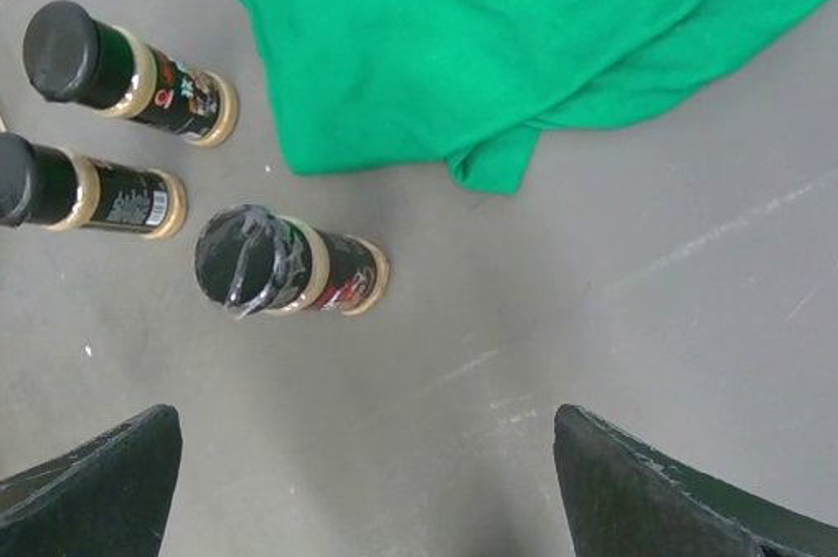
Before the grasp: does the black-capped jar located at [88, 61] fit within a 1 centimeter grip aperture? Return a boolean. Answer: false
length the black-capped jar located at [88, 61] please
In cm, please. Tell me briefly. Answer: Taking its longest dimension, the black-capped jar located at [88, 61] measures about 10.7 centimeters.
